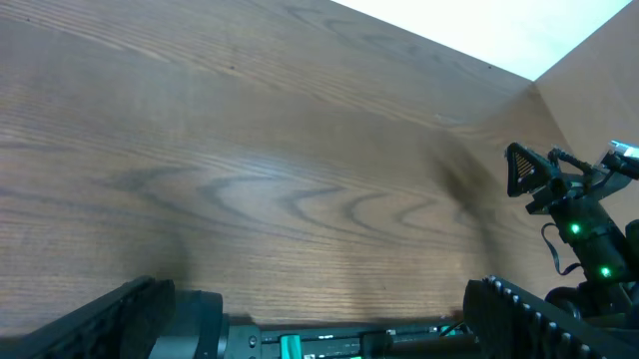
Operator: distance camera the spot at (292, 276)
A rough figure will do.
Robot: 42cm
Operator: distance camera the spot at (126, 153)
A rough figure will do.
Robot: 40cm
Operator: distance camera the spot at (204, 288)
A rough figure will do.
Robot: 37cm
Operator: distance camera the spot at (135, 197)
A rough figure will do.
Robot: 38cm
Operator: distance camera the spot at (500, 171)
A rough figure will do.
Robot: 74cm
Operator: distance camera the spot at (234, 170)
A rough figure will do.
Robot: 46cm
